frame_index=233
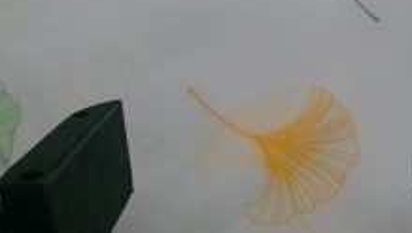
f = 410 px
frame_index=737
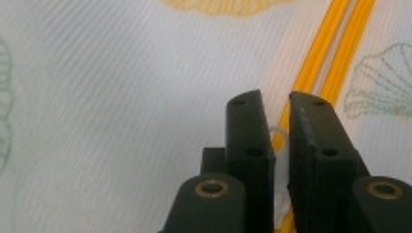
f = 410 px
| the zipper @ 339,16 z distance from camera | 0.12 m |
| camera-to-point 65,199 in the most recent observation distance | 0.10 m |
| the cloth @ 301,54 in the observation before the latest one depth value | 0.15 m |
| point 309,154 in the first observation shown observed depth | 0.13 m |
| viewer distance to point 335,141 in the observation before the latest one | 0.14 m |
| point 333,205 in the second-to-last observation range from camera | 0.12 m |
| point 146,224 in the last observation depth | 0.10 m |
